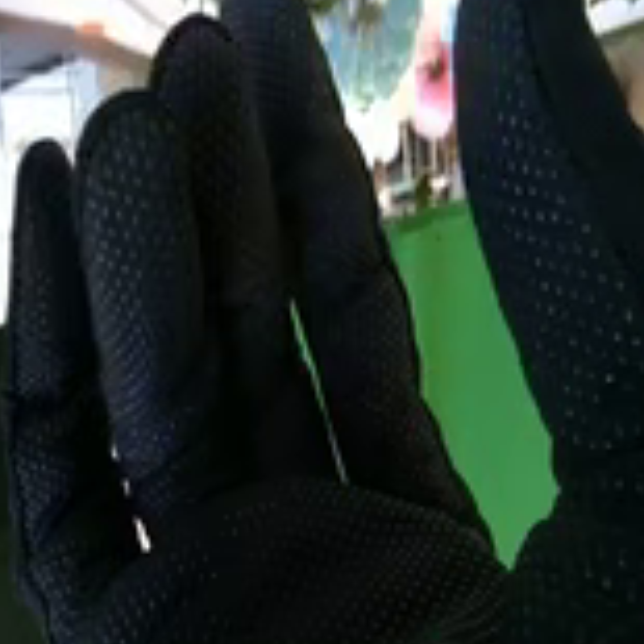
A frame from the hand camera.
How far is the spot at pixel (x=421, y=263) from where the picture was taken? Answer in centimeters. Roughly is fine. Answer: about 98 centimeters
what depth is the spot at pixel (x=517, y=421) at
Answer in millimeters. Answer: about 974 millimeters
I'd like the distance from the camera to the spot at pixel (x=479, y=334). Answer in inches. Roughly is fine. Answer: about 38 inches
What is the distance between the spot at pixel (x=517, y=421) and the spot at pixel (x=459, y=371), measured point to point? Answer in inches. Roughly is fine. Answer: about 5 inches
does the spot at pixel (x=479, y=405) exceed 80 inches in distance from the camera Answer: no
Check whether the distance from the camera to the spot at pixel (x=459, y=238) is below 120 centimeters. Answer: yes
